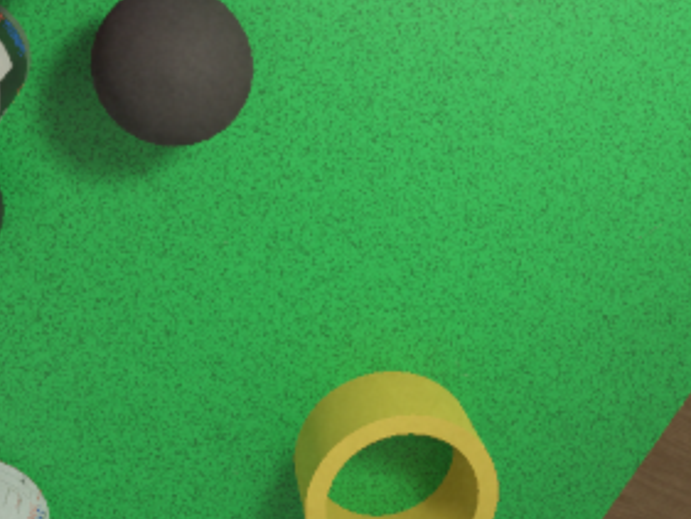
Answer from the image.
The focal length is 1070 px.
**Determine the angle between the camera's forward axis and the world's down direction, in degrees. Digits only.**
21

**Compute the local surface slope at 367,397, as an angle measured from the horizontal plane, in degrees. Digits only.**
90

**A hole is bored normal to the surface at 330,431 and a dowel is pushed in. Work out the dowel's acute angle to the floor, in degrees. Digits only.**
1

